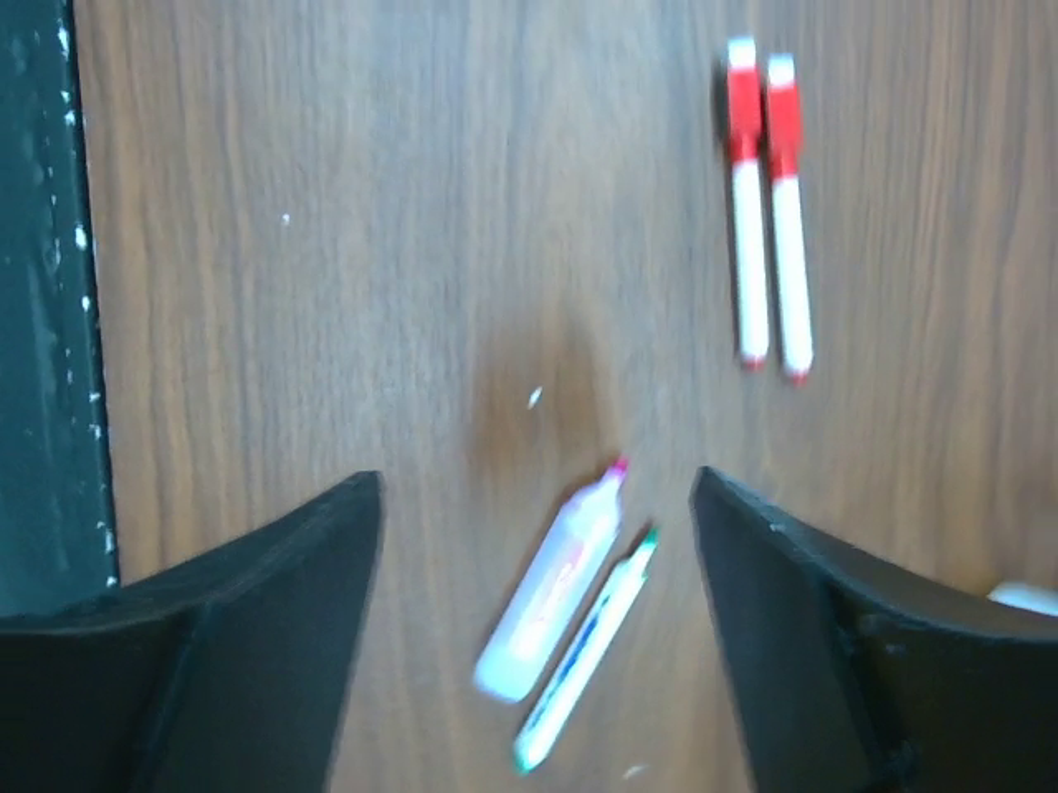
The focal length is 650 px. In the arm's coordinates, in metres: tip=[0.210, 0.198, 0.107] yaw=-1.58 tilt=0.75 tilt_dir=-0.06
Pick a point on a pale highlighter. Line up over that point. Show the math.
Pale highlighter: pixel (546, 603)
Where the gripper would land: (526, 419)
Offset right in the picture ≈ 0.008 m
Offset up in the picture ≈ -0.069 m
Picture right, in the arm's axes = (cos(yaw), sin(yaw)) = (cos(-1.58), sin(-1.58)) = (-0.009, -1.000)
Picture up, in the arm's axes = (-sin(yaw), cos(yaw)) = (1.000, -0.009)
Move = offset right × picture right + offset up × picture up = 0.008 × (-0.009, -1.000) + (-0.069) × (1.000, -0.009) = (-0.069, -0.007) m
Target = tip + move = (0.210, 0.198) + (-0.069, -0.007) = (0.141, 0.191) m
Length of the move = √((-0.069)² + (-0.007)²) = 0.069 m
Already lined up (within 0.02 m)? 0.069 ≥ 0.02, so no
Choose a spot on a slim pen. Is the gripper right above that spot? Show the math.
Slim pen: pixel (582, 678)
Where the gripper would land: (526, 419)
Offset right in the picture ≈ 0.022 m
Offset up in the picture ≈ -0.103 m
Picture right, in the arm's axes = (cos(yaw), sin(yaw)) = (cos(-1.58), sin(-1.58)) = (-0.009, -1.000)
Picture up, in the arm's axes = (-sin(yaw), cos(yaw)) = (1.000, -0.009)
Move = offset right × picture right + offset up × picture up = 0.022 × (-0.009, -1.000) + (-0.103) × (1.000, -0.009) = (-0.103, -0.021) m
Target = tip + move = (0.210, 0.198) + (-0.103, -0.021) = (0.107, 0.177) m
Length of the move = √((-0.103)² + (-0.021)²) = 0.105 m
Lined up (within 0.02 m)? 0.105 ≥ 0.02, so no
